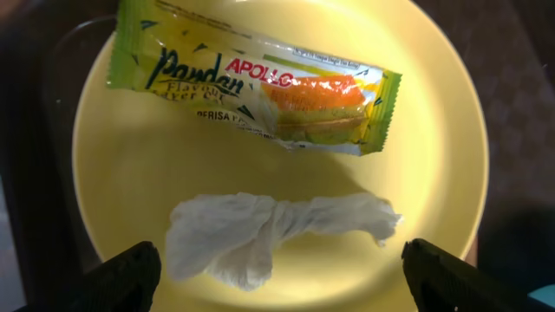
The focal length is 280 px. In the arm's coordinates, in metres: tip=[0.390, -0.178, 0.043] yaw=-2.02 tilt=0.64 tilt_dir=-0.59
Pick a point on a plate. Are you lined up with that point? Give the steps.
Plate: at (439, 130)
Going straight down, the gripper lands at: (271, 246)
Error right in the picture ≈ 0.087 m
Error up in the picture ≈ 0.056 m
Picture right, in the arm's axes = (cos(yaw), sin(yaw)) = (cos(-2.02), sin(-2.02)) = (-0.434, -0.901)
Picture up, in the arm's axes = (-sin(yaw), cos(yaw)) = (0.901, -0.434)
Move = error right × picture right + error up × picture up = 0.087 × (-0.434, -0.901) + 0.056 × (0.901, -0.434) = (0.013, -0.103) m
Target = tip + move = (0.390, -0.178) + (0.013, -0.103) = (0.403, -0.281) m
Length of the move = √(0.013² + (-0.103)²) = 0.104 m
Lined up (within 0.02 m)? 0.104 ≥ 0.02, so no
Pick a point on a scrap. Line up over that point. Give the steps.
Scrap: at (260, 232)
Going straight down, the gripper lands at: (271, 246)
Error right in the picture ≈ -0.004 m
Error up in the picture ≈ 0.006 m
Picture right, in the arm's axes = (cos(yaw), sin(yaw)) = (cos(-2.02), sin(-2.02)) = (-0.434, -0.901)
Picture up, in the arm's axes = (-sin(yaw), cos(yaw)) = (0.901, -0.434)
Move = error right × picture right + error up × picture up = -0.004 × (-0.434, -0.901) + 0.006 × (0.901, -0.434) = (0.007, 0.001) m
Target = tip + move = (0.390, -0.178) + (0.007, 0.001) = (0.397, -0.177) m
Length of the move = √(0.007² + 0.001²) = 0.007 m
Lined up to begin with (within 0.02 m)? 0.007 < 0.02, so yes
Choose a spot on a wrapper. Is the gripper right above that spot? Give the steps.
Wrapper: at (260, 87)
Going straight down, the gripper lands at: (271, 246)
Error right in the picture ≈ -0.006 m
Error up in the picture ≈ 0.074 m
Picture right, in the arm's axes = (cos(yaw), sin(yaw)) = (cos(-2.02), sin(-2.02)) = (-0.434, -0.901)
Picture up, in the arm's axes = (-sin(yaw), cos(yaw)) = (0.901, -0.434)
Move = error right × picture right + error up × picture up = -0.006 × (-0.434, -0.901) + 0.074 × (0.901, -0.434) = (0.069, -0.027) m
Target = tip + move = (0.390, -0.178) + (0.069, -0.027) = (0.459, -0.205) m
Length of the move = √(0.069² + (-0.027)²) = 0.074 m
Lined up (within 0.02 m)? 0.074 ≥ 0.02, so no
